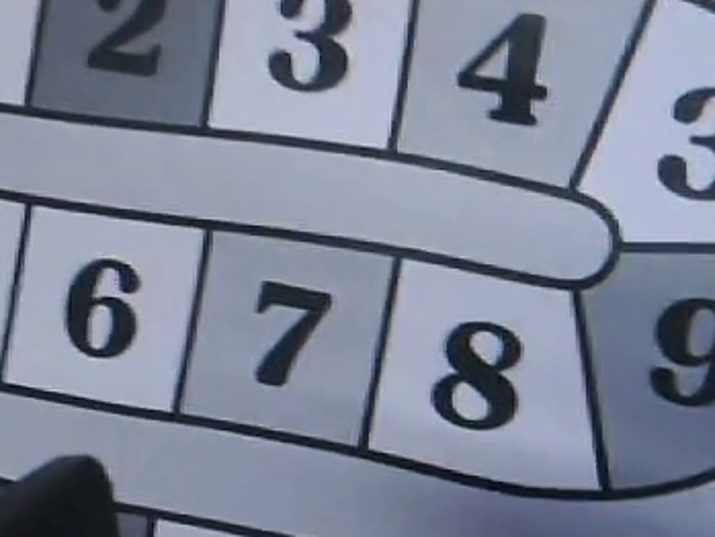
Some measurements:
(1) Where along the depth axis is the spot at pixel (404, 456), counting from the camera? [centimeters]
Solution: It's about 22.2 cm away.
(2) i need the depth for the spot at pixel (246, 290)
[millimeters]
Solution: Somewhere near 234 mm.
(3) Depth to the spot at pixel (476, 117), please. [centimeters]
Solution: Roughly 21.5 cm from the viewpoint.
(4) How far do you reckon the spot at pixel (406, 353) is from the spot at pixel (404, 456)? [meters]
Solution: Roughly 0.023 m in a straight line.
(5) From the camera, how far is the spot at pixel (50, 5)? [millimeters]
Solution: Maybe 250 mm.
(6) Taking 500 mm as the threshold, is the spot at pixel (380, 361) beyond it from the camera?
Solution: No
